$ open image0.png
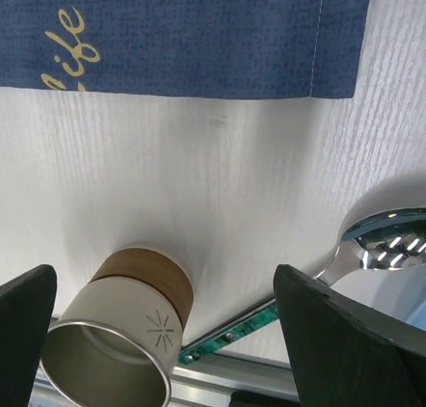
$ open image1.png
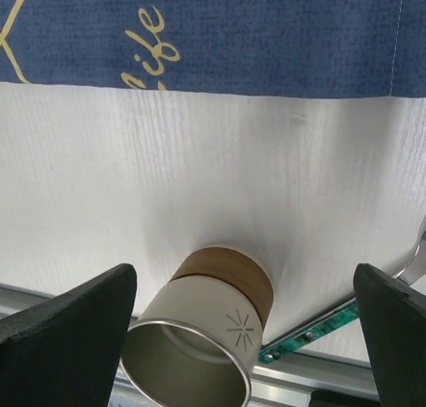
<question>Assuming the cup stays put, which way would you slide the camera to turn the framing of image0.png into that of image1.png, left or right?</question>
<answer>Left</answer>
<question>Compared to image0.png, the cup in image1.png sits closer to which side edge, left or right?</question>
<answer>Right</answer>
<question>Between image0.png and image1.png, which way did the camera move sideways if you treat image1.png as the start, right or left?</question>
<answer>Right</answer>
